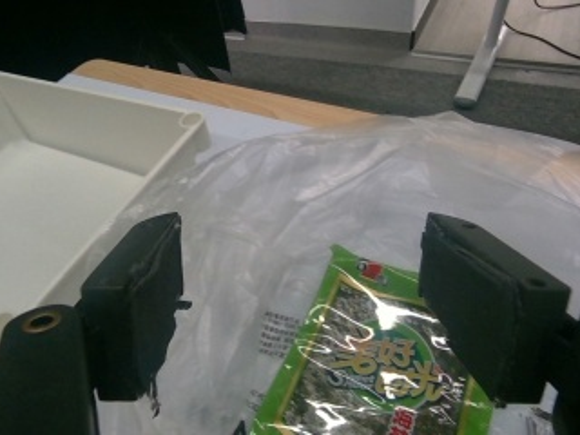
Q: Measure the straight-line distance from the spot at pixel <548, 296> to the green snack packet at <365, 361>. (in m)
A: 0.165
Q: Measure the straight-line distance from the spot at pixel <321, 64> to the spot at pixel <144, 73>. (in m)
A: 1.224
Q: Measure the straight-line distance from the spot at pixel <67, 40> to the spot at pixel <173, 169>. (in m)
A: 1.222
